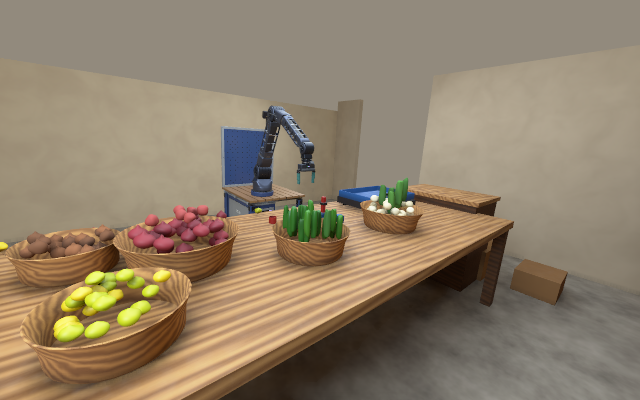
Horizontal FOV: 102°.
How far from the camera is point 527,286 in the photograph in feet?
8.320

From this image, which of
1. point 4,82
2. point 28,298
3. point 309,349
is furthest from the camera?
point 4,82

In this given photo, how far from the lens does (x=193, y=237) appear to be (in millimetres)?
1069

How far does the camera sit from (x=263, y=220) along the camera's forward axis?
72.78 inches

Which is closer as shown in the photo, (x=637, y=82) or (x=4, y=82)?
(x=637, y=82)

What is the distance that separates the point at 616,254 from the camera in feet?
9.016

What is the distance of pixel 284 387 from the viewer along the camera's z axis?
1.464 m

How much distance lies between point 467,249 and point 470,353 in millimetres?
775

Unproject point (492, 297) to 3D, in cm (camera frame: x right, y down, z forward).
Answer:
(152.5, 86.2, 232.2)

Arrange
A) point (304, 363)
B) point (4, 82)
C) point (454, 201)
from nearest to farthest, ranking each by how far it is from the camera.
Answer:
point (304, 363) < point (454, 201) < point (4, 82)

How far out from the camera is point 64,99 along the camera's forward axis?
3.086 meters

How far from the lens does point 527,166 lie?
323.8 centimetres

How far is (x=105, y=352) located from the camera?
1.904 ft

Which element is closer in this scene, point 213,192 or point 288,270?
point 288,270

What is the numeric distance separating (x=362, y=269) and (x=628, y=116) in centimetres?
336.3

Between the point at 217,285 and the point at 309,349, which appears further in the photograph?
the point at 309,349

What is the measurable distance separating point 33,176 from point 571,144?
6136 millimetres

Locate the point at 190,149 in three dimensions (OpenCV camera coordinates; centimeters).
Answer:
(-200.6, -78.2, 406.9)

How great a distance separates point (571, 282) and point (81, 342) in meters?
4.024

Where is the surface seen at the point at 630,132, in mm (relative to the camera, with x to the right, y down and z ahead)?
(3065, -666, 2593)

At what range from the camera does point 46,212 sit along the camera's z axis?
3183mm

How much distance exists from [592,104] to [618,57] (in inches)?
17.56

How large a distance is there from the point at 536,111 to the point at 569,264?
1825 millimetres
